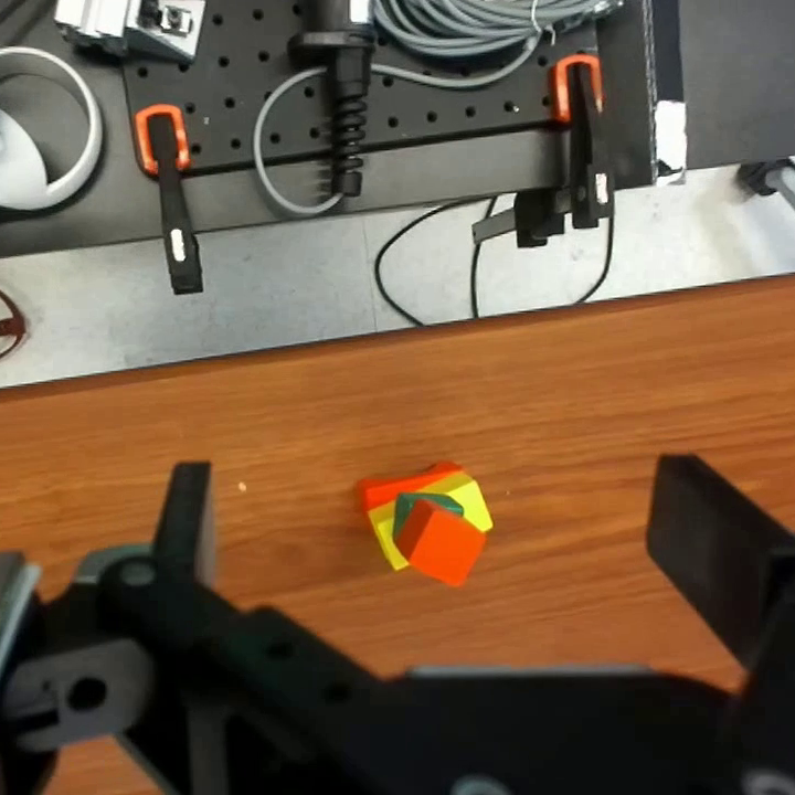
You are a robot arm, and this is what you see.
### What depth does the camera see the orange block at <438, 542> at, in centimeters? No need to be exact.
43

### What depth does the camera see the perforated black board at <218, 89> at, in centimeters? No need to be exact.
51

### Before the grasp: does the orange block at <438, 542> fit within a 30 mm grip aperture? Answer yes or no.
No

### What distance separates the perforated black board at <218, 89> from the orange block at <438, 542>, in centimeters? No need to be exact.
31

